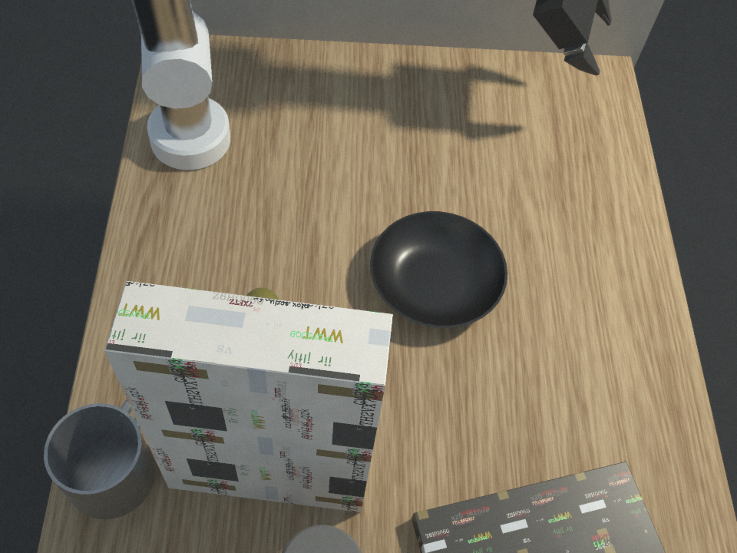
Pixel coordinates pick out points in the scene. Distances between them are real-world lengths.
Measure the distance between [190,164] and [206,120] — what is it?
2.24 inches

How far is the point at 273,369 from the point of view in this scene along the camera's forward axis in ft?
1.79

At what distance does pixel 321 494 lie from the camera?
758mm

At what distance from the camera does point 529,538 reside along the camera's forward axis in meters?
0.77

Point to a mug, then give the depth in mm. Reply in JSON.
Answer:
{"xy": [100, 460], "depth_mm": 801}

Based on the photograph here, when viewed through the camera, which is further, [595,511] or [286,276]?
[286,276]

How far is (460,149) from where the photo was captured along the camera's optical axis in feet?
3.42

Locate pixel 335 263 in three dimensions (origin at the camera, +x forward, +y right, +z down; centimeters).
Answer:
(94.2, -3.7, -1.4)

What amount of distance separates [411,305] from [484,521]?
9.77 inches

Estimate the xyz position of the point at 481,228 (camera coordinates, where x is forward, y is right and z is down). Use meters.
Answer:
(0.943, 0.129, -0.055)

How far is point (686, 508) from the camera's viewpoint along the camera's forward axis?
0.82 metres

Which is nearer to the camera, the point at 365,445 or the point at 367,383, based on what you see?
the point at 367,383

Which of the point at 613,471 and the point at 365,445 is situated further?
the point at 613,471

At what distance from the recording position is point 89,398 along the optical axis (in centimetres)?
83.8

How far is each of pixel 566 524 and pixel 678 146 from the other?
1.47m

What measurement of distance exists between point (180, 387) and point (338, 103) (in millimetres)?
583

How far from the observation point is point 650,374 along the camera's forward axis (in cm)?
89.2

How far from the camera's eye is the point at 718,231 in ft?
6.19
